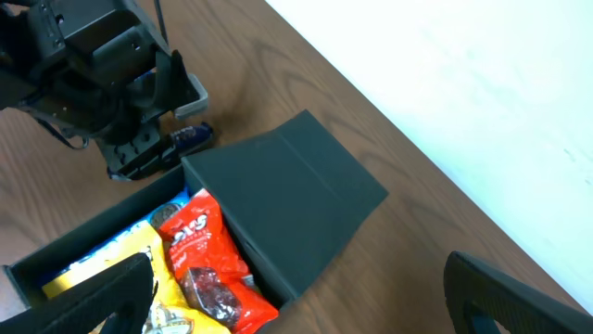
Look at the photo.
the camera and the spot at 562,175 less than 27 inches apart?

Yes.

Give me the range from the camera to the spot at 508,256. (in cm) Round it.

Approximately 49 centimeters.

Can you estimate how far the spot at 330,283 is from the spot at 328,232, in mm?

~72 millimeters

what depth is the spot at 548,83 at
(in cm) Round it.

About 40 centimeters from the camera.

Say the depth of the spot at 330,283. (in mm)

That's 403 millimeters.

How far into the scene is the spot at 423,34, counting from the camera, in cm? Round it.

Around 47 centimeters.

